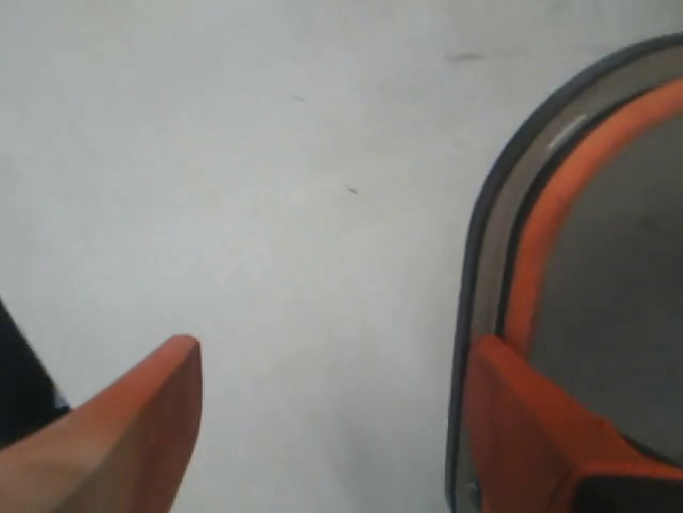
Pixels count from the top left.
Of the surface at (x=466, y=392) and the surface at (x=100, y=264), the camera is closer to the surface at (x=466, y=392).
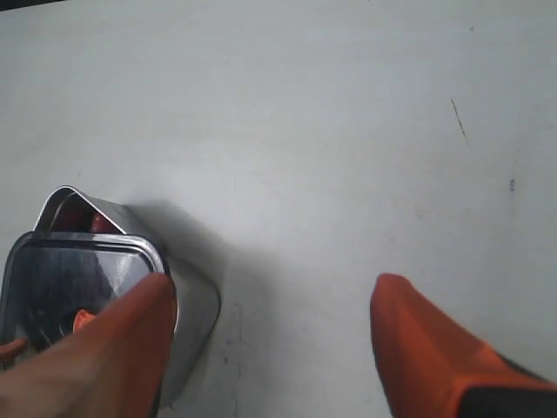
Of the surface at (x=262, y=324) and the surface at (x=467, y=365), the camera is closer to the surface at (x=467, y=365).
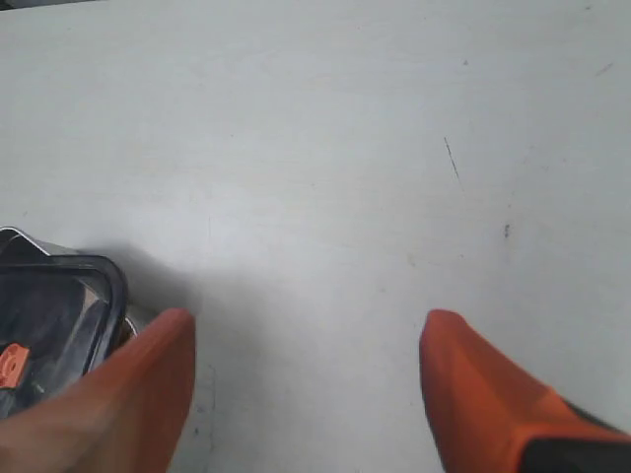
Of the surface at (x=546, y=125) and the surface at (x=253, y=68), the camera is closer to the surface at (x=546, y=125).
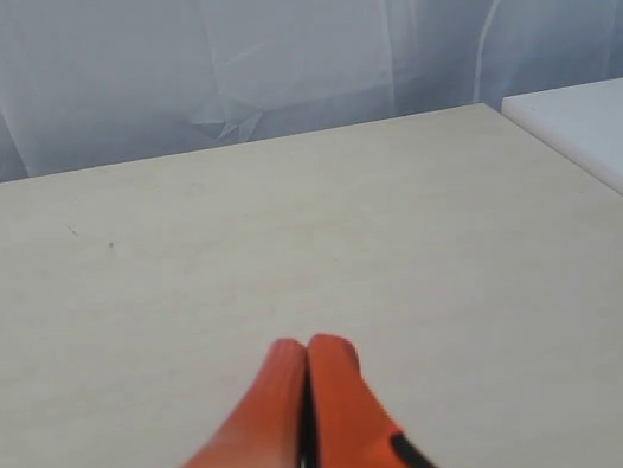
Of the surface at (x=263, y=229) and the surface at (x=617, y=423), the camera is closer to the surface at (x=617, y=423).
